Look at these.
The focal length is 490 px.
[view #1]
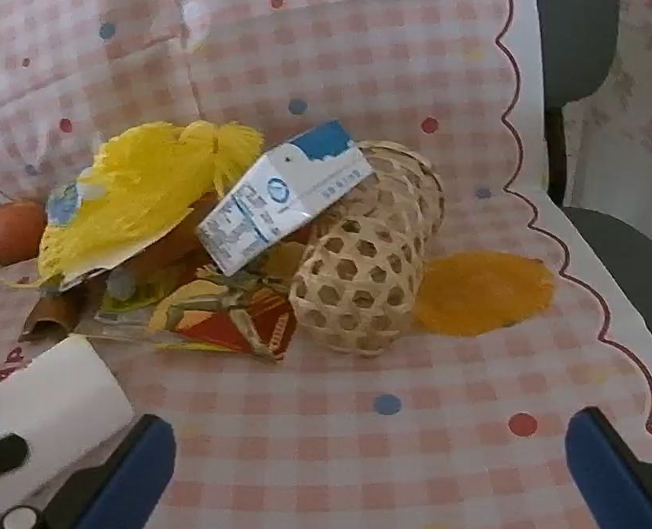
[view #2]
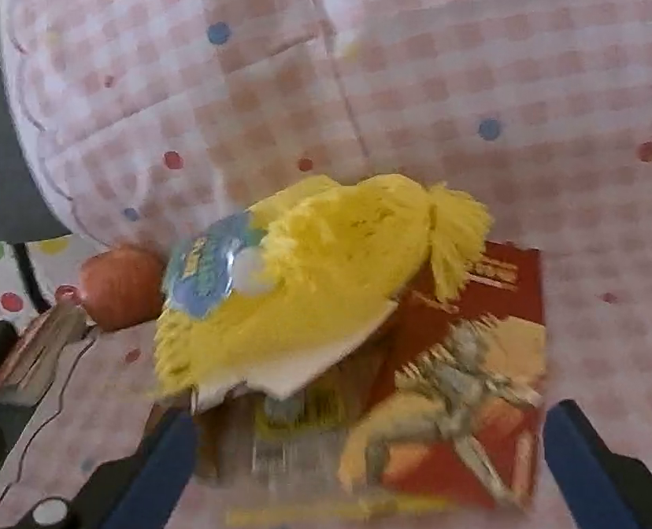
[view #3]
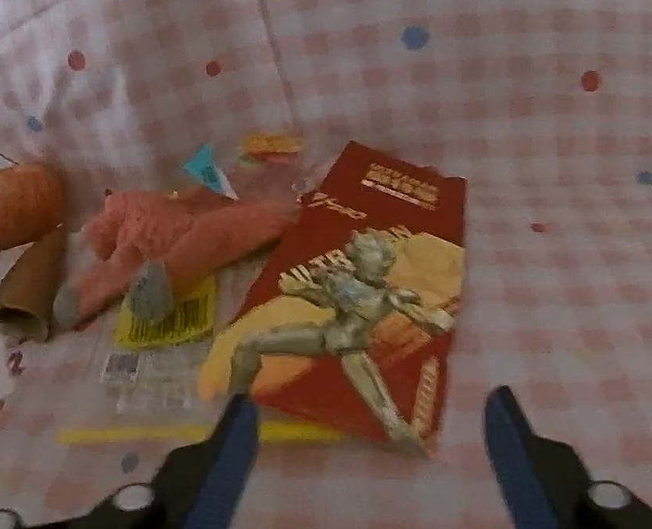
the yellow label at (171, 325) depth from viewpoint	20 centimetres.
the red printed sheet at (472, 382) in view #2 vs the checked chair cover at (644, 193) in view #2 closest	The red printed sheet.
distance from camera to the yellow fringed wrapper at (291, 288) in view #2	20 centimetres.
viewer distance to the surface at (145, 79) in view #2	31 centimetres.
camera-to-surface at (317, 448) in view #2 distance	22 centimetres.
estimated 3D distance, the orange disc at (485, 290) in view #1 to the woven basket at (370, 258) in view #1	11 centimetres.
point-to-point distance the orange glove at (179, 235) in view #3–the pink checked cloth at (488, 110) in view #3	20 centimetres.
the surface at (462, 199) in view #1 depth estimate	44 centimetres.
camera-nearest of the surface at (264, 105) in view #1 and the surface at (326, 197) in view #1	The surface at (326, 197) in view #1.
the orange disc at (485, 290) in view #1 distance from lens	32 centimetres.
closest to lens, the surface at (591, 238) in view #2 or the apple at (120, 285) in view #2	The surface at (591, 238) in view #2.
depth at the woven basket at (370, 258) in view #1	25 centimetres.
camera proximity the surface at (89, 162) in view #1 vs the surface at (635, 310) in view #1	The surface at (635, 310) in view #1.
